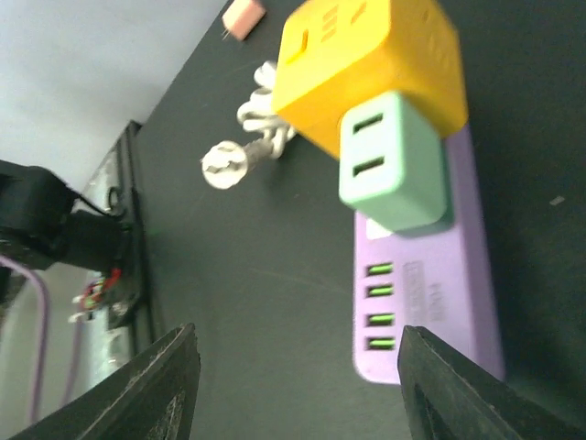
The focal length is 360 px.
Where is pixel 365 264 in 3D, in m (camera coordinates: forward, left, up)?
(0.161, -0.034, -0.019)

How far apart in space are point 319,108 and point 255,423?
0.598 ft

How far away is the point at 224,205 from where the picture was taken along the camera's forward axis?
1.058ft

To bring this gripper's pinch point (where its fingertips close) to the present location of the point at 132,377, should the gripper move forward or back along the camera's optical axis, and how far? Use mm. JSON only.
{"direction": "back", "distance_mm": 31}

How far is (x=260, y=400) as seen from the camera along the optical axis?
0.707 ft

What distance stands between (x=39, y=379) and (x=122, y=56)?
49.1 cm

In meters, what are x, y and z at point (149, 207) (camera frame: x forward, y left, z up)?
(0.442, 0.172, 0.017)

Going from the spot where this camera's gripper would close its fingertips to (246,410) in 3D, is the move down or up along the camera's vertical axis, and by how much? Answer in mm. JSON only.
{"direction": "down", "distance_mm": 83}

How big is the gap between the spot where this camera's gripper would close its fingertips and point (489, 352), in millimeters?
78

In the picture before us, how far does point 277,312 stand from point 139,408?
0.173m

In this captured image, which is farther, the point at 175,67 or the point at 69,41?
the point at 175,67

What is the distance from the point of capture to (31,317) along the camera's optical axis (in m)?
0.634

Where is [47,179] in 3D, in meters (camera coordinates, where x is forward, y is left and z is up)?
(0.347, 0.237, 0.041)

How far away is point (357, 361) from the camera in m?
0.148

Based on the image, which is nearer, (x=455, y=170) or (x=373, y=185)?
(x=373, y=185)

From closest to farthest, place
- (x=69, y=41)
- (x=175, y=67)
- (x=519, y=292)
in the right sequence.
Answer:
(x=519, y=292) < (x=69, y=41) < (x=175, y=67)

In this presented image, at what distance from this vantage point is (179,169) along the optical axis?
42.3cm

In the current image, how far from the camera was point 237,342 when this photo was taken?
0.247 meters

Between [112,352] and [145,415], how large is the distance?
347 mm

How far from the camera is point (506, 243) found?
0.502ft

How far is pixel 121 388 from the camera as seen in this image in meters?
0.061

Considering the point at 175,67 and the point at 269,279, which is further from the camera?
the point at 175,67

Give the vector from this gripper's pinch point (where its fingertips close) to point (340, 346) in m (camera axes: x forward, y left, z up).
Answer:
(0.096, -0.024, -0.033)

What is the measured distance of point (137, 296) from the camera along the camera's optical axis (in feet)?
1.159

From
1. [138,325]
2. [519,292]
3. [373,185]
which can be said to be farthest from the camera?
[138,325]

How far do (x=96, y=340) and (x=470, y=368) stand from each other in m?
0.428

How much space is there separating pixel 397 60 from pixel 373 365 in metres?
0.114
